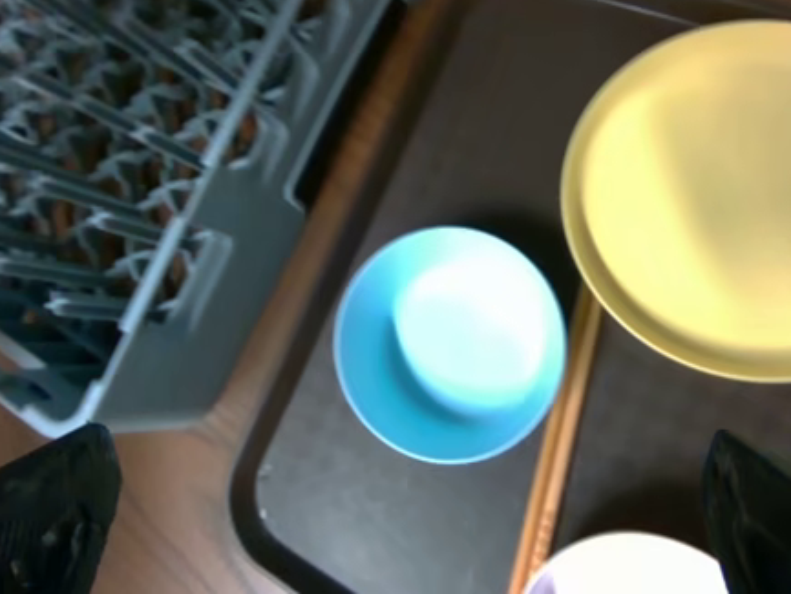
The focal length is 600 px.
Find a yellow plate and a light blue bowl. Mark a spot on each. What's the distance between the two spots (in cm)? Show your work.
Yellow plate: pixel (769, 192), depth ≈ 31.1 cm
Light blue bowl: pixel (437, 412), depth ≈ 33.8 cm
Gap in the image plane ≈ 21.2 cm
Depth gap = 33.8 − 31.1 = 2.7 cm
Distance = √(gap in the image plane² + depth gap²) = √(21.2² + 2.7²) = 21.4 cm
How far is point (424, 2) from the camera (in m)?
0.389
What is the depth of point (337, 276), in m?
0.378
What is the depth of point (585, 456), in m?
0.320
